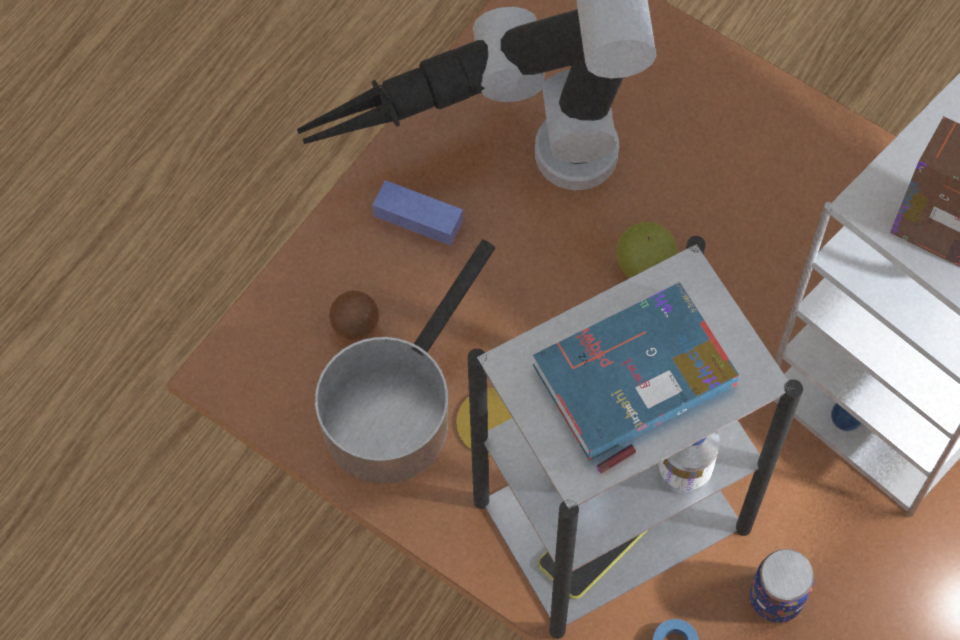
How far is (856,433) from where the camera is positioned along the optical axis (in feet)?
8.36

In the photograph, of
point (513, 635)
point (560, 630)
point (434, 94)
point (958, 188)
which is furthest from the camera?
point (513, 635)

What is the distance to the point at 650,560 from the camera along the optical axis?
2488mm

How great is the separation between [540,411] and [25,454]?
4.922ft

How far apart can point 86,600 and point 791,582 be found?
1324 mm

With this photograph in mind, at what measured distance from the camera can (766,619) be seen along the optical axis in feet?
8.05

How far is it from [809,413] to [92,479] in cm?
131.6

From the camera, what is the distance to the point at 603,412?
203.8 cm

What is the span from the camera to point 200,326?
3402 mm

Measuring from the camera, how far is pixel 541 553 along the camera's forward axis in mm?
2493

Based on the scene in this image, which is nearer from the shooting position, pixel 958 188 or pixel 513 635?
pixel 958 188

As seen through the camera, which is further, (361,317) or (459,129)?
(459,129)

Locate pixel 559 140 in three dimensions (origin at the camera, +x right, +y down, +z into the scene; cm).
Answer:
(10.6, -23.9, 259.7)

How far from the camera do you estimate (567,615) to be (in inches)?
96.83

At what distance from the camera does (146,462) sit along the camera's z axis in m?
3.30

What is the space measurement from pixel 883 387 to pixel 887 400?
0.02 meters

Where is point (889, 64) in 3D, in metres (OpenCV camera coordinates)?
(0.758, -0.473, 3.605)
